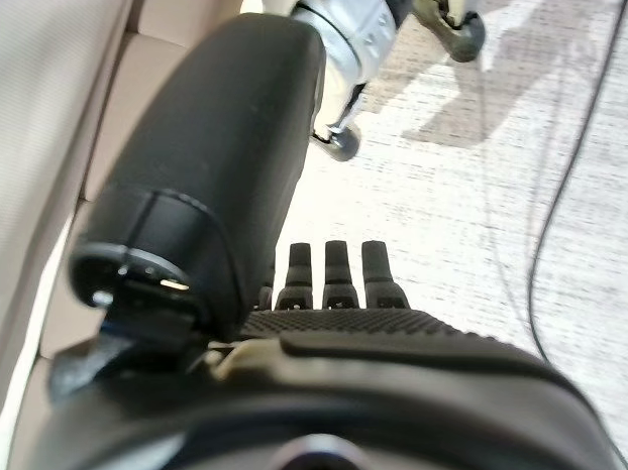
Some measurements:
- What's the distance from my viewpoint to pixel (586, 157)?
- 53.9 cm from the camera.
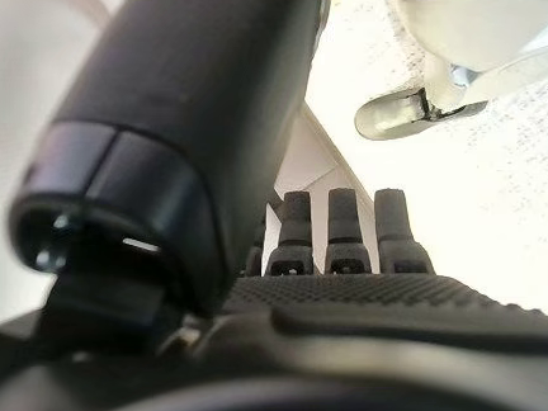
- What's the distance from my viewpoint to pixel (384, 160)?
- 60.8 cm from the camera.
